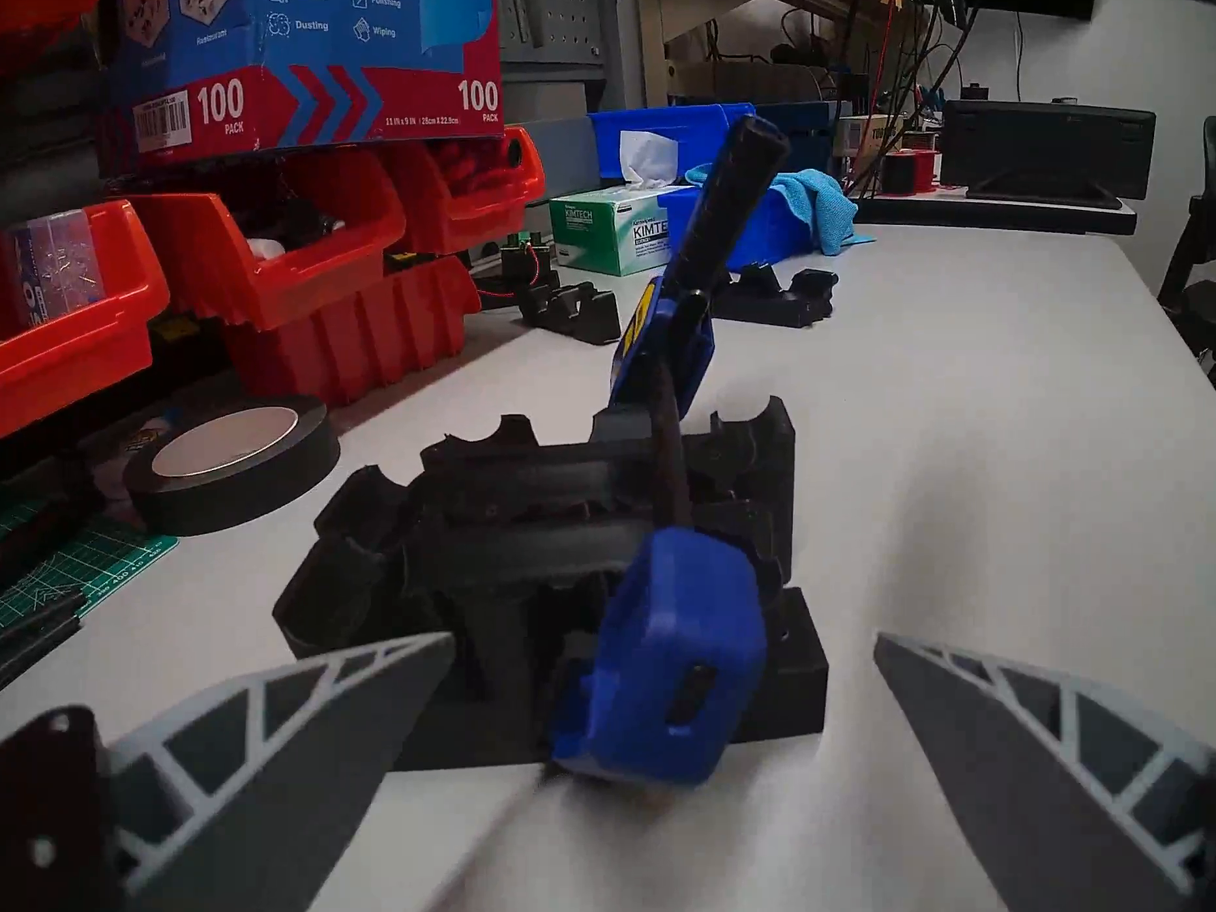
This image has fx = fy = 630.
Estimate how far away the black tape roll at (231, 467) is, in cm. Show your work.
Real size ≈ 10.3 cm
Edge pixels: (134, 504), (330, 427)
Size in pixels = √((330 - 134)² + (504 - 427)²) = 211 px
Distance from the camera = focal length · real size / size in pixels = 630 · 10.3 / 211 = 30.8 cm
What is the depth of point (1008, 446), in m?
0.295
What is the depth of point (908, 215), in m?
0.906
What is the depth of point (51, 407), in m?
0.219
